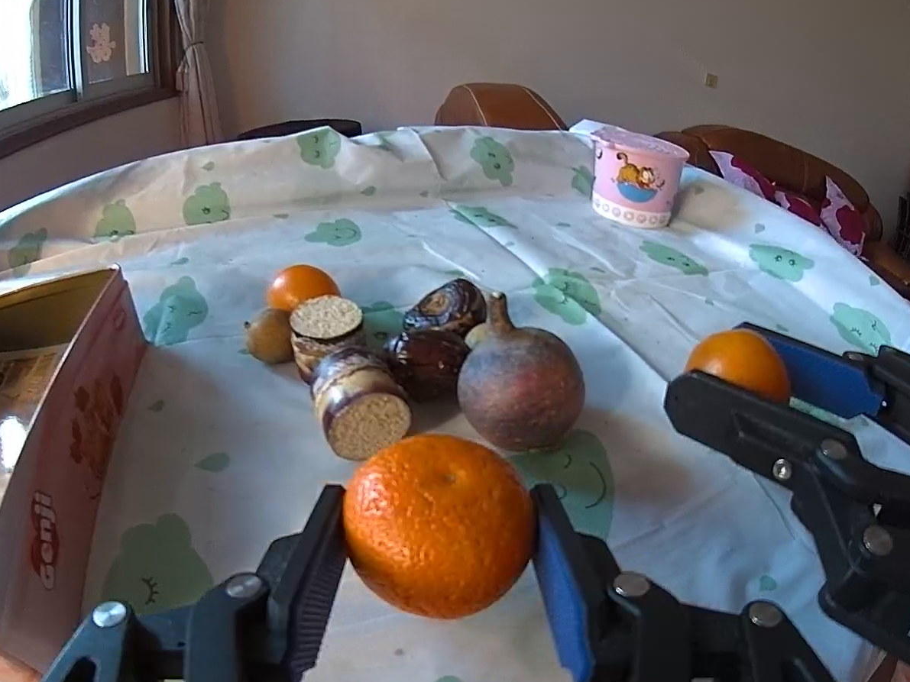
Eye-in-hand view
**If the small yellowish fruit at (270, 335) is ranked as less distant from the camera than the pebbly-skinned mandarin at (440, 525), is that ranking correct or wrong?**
Wrong.

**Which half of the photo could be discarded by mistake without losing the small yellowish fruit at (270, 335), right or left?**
Right.

